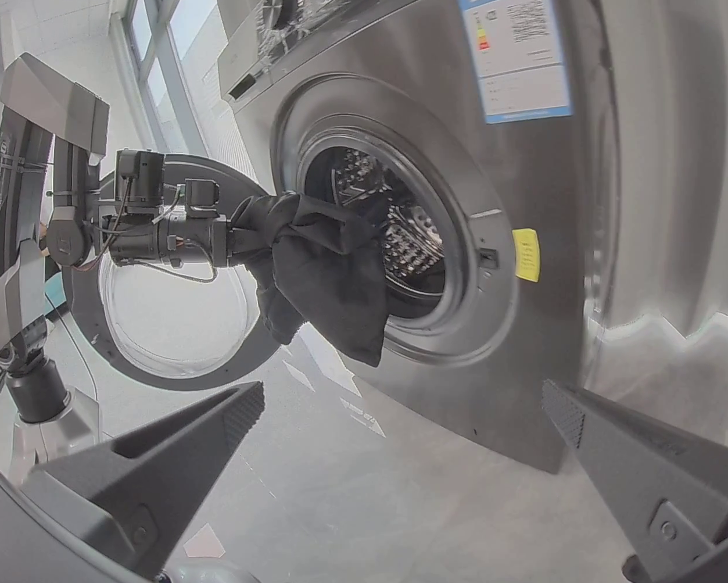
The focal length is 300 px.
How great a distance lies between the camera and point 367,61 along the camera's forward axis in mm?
237

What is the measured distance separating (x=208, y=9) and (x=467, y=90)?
225.8cm

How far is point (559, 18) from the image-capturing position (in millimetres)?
116

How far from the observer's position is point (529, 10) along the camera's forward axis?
0.404ft

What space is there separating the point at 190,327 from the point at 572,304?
589 millimetres

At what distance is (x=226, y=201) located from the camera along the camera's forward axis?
48.5 centimetres

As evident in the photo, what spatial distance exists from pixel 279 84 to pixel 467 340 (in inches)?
17.28

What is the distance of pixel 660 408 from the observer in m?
0.43

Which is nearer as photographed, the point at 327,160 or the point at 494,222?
the point at 494,222

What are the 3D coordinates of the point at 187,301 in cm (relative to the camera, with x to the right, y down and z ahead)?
(-31.9, 2.7, 52.0)

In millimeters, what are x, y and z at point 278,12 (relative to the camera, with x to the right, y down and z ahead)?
(-111, -310, 250)

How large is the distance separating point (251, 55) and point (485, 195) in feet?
1.28

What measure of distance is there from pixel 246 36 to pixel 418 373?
2.063 ft

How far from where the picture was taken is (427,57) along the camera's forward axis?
195 millimetres

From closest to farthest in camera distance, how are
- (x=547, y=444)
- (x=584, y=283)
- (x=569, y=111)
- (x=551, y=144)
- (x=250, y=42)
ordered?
(x=569, y=111), (x=551, y=144), (x=584, y=283), (x=250, y=42), (x=547, y=444)

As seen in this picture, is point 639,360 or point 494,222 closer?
point 494,222

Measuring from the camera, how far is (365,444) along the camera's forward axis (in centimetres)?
67.1

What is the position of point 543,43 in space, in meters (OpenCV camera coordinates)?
(0.116, -0.160, 0.133)

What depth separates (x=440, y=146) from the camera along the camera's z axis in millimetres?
249

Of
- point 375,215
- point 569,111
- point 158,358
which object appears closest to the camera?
point 569,111

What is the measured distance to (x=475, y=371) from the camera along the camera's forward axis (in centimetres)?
41.7

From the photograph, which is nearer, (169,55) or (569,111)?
(569,111)

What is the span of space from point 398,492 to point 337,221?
0.54 m
